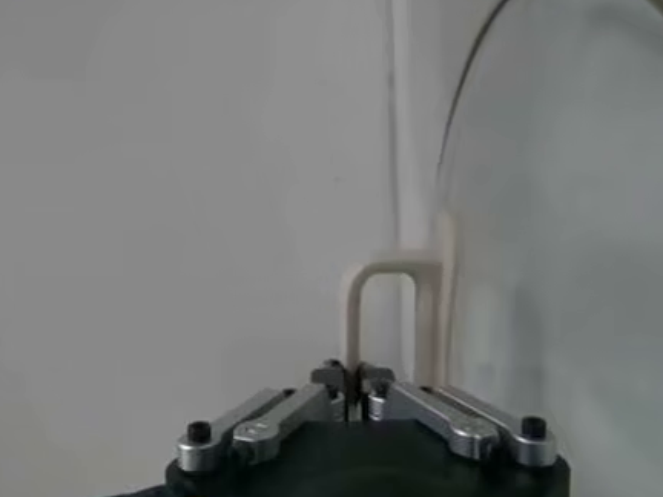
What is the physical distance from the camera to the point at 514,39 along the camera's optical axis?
0.243m

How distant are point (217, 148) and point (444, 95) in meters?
0.298

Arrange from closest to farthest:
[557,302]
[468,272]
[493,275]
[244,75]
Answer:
[557,302]
[493,275]
[468,272]
[244,75]

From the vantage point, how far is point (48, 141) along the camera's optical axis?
1.860 feet

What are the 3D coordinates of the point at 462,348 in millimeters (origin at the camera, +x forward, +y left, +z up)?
(366, -95, -73)

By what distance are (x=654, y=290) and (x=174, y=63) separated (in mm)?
529

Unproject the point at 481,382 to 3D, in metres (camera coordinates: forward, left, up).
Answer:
(0.328, -0.097, -0.087)

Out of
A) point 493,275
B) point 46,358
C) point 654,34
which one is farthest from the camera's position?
point 46,358

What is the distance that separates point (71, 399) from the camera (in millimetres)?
631

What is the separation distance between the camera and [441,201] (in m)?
0.393

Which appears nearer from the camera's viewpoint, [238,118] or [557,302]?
[557,302]

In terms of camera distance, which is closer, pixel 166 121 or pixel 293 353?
pixel 166 121

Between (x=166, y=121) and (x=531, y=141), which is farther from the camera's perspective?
(x=166, y=121)

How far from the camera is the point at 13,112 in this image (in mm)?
559

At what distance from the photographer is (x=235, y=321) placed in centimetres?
61.4

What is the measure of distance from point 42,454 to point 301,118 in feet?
1.790

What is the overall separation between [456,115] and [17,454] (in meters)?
0.684

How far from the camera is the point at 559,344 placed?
220 mm

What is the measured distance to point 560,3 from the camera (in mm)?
200

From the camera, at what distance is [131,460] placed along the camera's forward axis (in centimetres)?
65.0

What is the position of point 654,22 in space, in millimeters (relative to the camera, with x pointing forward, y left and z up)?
(148, -94, 66)

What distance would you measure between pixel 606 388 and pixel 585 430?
0.028 metres

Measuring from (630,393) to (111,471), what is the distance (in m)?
0.667
